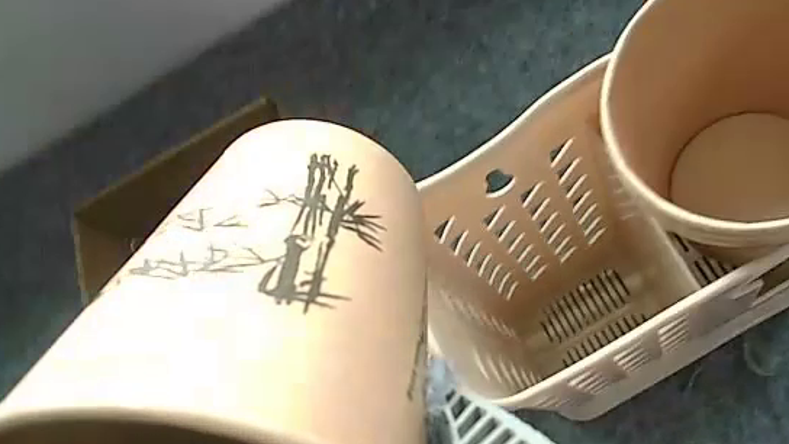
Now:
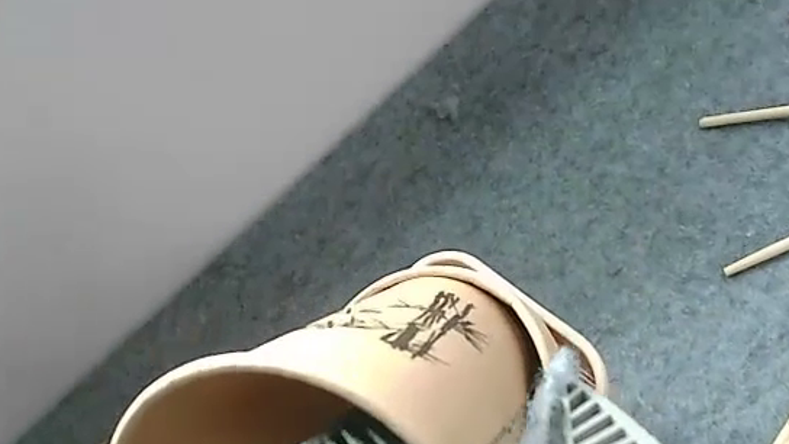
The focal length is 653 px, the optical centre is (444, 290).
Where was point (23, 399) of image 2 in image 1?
[168, 34]
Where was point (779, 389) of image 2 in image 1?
out of view
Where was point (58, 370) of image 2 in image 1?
[208, 15]
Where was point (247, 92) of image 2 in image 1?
out of view
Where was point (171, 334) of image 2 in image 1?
[330, 12]
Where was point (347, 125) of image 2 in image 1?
out of view
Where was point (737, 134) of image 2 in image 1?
out of view
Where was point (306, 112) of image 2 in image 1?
out of view
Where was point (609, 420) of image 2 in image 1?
on the gripper
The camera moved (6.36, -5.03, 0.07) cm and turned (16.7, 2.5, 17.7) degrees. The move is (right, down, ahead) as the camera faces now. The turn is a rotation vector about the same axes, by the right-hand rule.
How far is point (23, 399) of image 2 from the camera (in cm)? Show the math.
Match in image 1: (168, 34)
Lens distortion: small
Corrected for the turn = (168, 34) rotated by (-16.7, -2.5, -17.7) degrees = (114, 326)
Disparity in x = 114 - 23 = 91 px
Pixels from centre = 114 - 444 = -330 px
Depth = (focal length * move right - pixels from centre * move ahead) / disparity = (653 * 6.36 - (-330) * 0.07) / 91 = (4153.08 - (-23.1)) / 91 = 4176.18 / 91 = 45.9 cm
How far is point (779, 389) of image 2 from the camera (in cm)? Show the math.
Match in image 1: out of view, so can't triangulate
Depth ~ 29.7 cm
